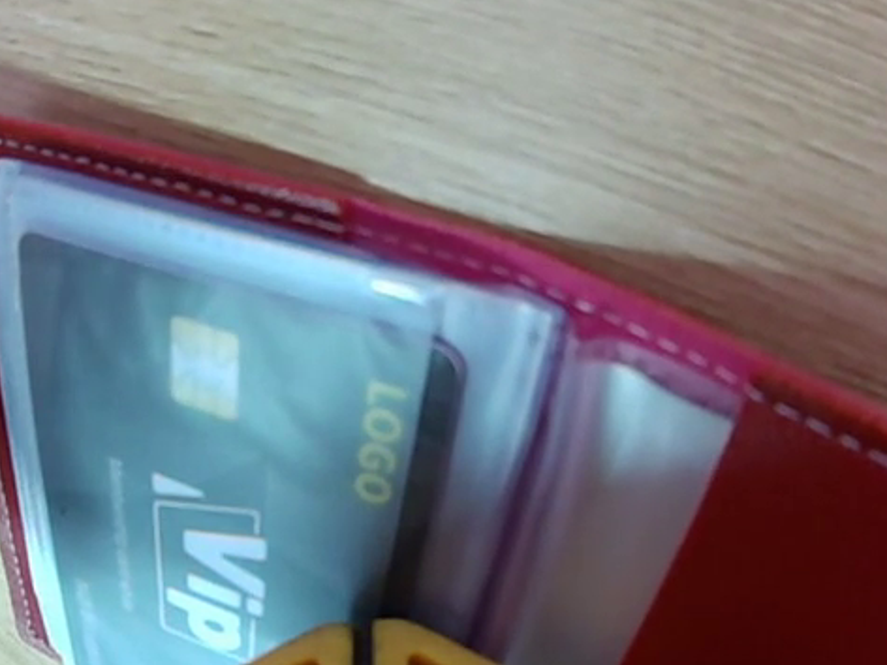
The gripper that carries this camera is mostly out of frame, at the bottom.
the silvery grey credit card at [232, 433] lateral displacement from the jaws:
left by 0.016 m
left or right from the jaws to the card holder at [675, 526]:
right
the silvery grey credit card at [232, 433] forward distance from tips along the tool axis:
0.010 m
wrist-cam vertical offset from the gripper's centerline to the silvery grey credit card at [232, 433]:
up by 0.029 m
